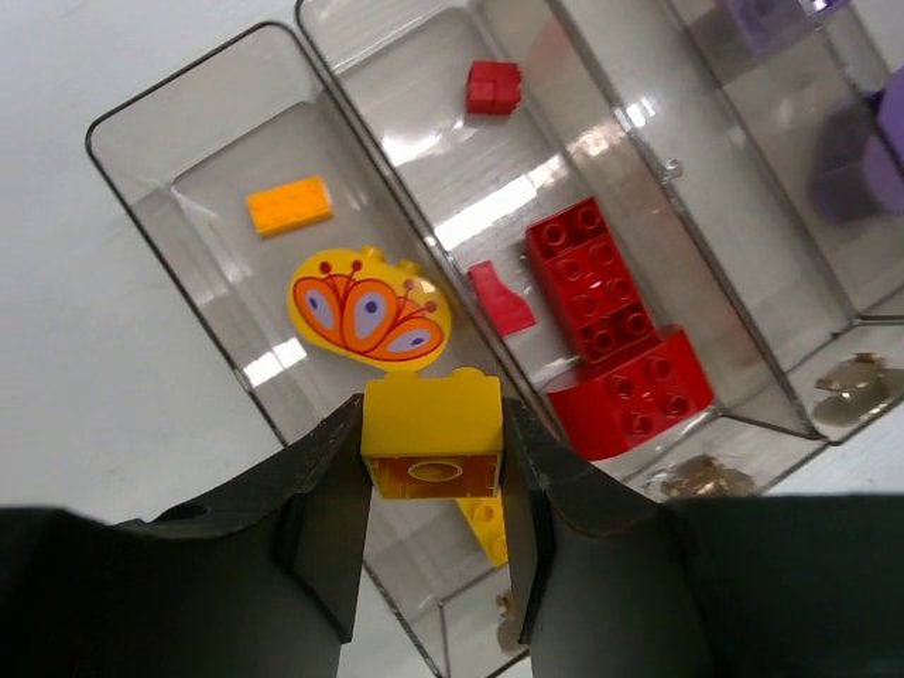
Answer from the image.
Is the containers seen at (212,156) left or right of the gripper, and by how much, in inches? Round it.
left: 4 in
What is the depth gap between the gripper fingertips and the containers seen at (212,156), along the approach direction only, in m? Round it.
0.13 m
